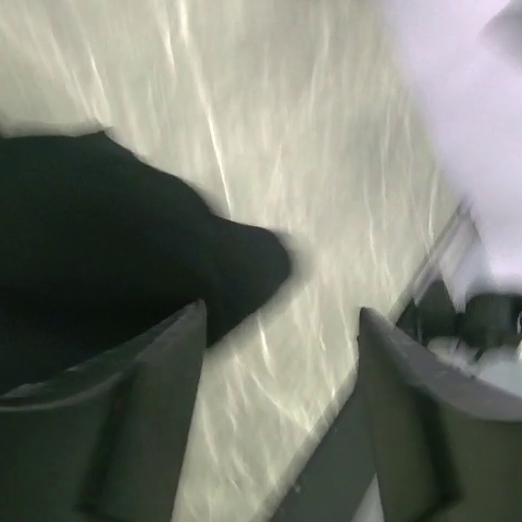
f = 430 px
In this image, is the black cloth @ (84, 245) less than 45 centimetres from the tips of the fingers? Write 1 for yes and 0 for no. 1
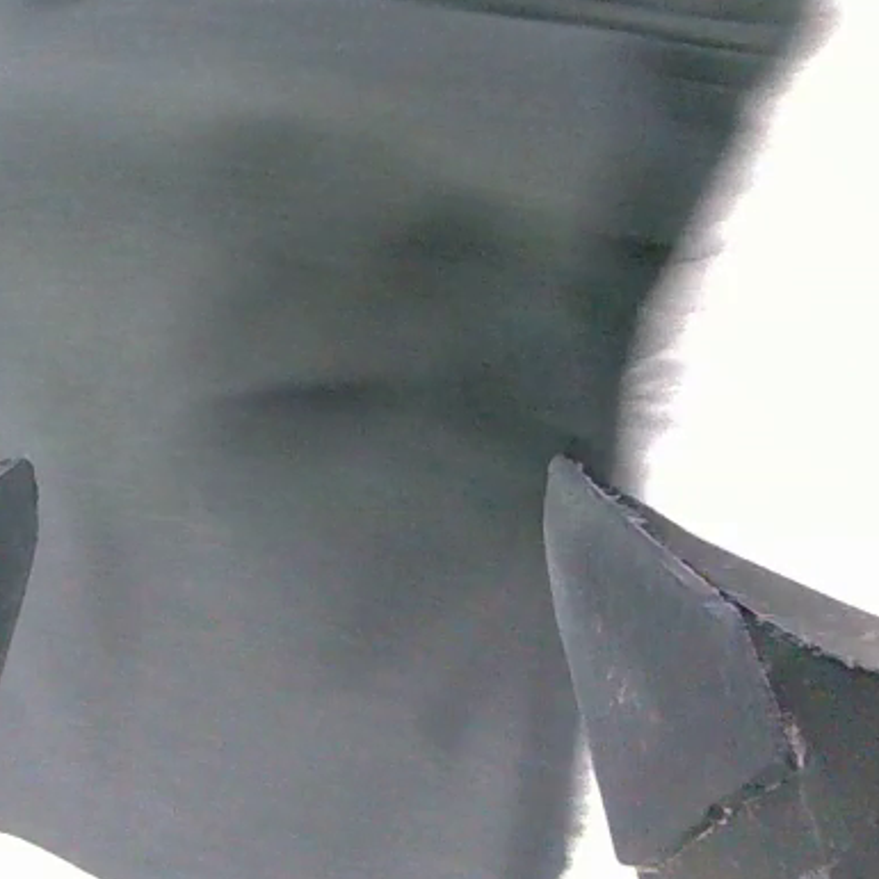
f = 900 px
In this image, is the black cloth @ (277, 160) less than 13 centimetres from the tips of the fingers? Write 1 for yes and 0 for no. 1
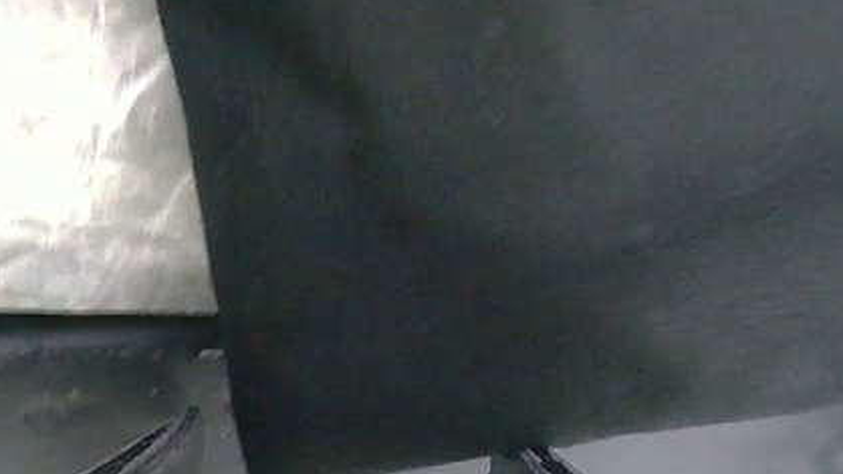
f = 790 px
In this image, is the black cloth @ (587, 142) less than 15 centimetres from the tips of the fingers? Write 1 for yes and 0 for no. 1
